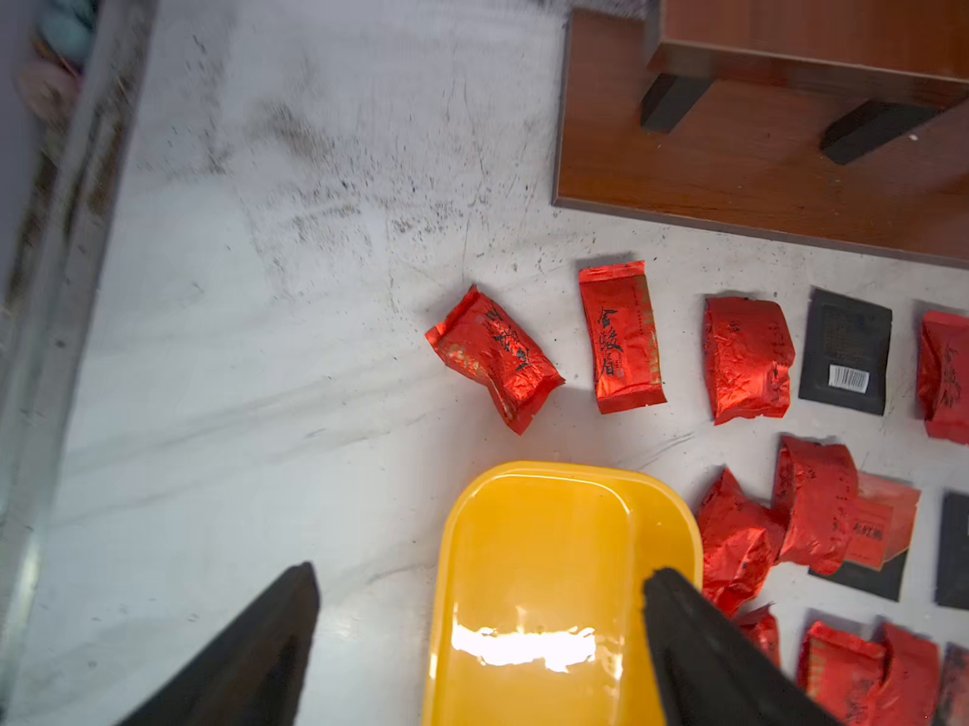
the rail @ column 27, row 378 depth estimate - 29.6 cm
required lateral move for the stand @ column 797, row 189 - right
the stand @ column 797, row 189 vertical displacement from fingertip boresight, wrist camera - 5.3 cm up
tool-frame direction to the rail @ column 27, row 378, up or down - down
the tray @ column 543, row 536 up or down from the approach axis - down
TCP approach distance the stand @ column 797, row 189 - 29.8 cm
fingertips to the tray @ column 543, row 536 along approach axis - 15.7 cm
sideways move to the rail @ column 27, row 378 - 33.3 cm left
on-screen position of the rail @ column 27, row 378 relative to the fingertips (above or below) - above
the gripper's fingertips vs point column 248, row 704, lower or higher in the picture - higher
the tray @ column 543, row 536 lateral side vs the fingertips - right
